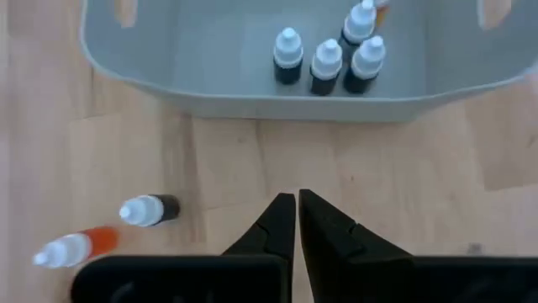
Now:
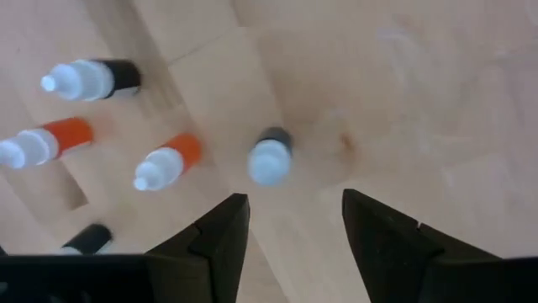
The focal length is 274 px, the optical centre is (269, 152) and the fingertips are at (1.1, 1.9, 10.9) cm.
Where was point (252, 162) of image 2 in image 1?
out of view
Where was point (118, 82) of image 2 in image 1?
[165, 215]
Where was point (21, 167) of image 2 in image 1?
[58, 266]
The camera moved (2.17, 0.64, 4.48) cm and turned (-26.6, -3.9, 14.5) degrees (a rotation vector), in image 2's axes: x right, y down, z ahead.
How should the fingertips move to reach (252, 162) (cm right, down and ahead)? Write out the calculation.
In image 1: out of view, so can't triangulate
Depth ≈ 11.3 cm
Right of the camera = (x - centre x) · depth / focal length = (252 - 269) · 11.3 / 274 = -0.7 cm
Down from the camera = (y - centre y) · depth / focal length = (162 - 152) · 11.3 / 274 = 0.4 cm
Offset = (right, down, depth) - fingertips = (-0.7, 0.4, 11.3) - (1.1, 1.9, 10.9) = (-1.8, -1.5, 0.4) cm
Would closing now pinch that exact spot? maybe
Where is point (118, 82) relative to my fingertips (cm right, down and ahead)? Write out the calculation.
In image 1: (165, 215)
Lens distortion: small
Corrected for the turn = (165, 215) rotated by (26.6, 3.9, -14.5) degrees = (190, 108)
Parallax in x = 190 - 118 = 72 px
Pixels from centre = 190 - 269 = -79 px
Depth = (focal length · move right - pixels from centre · move ahead) / parallax = (274 · 2.17 - (-79) · 4.48) / 72 = (594.58 - (-353.92)) / 72 = 948.5 / 72 = 13.2 cm
Right of the camera = (x - centre x) · depth / focal length = (118 - 269) · 13.2 / 274 = -7.3 cm
Down from the camera = (y - centre y) · depth / focal length = (82 - 152) · 13.2 / 274 = -3.4 cm
Offset = (right, down, depth) - fingertips = (-7.3, -3.4, 13.2) - (1.1, 1.9, 10.9) = (-8.4, -5.3, 2.3) cm
Would closing now pinch that exact spot? no
